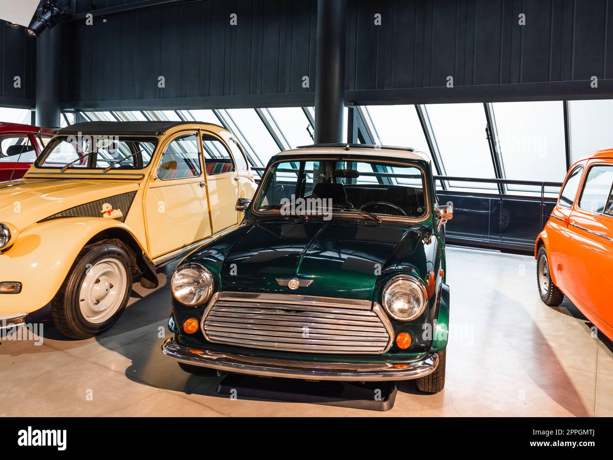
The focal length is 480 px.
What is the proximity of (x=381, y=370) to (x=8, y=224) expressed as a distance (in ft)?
9.13

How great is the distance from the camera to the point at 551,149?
1119 cm

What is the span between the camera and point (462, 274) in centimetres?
643

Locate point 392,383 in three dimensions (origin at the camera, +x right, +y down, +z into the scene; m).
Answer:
(0.53, 0.94, 2.95)

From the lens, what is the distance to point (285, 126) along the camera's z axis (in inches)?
528

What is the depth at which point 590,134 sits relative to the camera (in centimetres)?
1074

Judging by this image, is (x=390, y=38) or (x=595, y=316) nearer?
(x=595, y=316)

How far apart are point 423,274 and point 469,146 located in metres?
10.0

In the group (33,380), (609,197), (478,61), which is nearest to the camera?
(33,380)

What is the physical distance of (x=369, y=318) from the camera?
2533mm

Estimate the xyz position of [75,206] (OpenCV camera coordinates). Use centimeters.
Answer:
(-190, -20, 395)

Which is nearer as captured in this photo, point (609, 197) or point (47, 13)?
point (609, 197)

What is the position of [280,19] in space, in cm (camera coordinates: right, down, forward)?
(-56, -455, 1043)

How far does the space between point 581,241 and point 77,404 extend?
3.91 m

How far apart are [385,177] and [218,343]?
652 centimetres

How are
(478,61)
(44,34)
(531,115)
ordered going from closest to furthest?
(478,61) → (531,115) → (44,34)

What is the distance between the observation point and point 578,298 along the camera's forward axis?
400cm

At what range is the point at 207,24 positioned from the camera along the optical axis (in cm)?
1153

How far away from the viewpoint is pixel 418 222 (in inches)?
136

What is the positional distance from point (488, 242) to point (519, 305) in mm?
3544

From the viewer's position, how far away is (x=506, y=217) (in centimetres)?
827

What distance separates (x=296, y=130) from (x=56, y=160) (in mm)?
8779

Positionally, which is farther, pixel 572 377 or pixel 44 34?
pixel 44 34
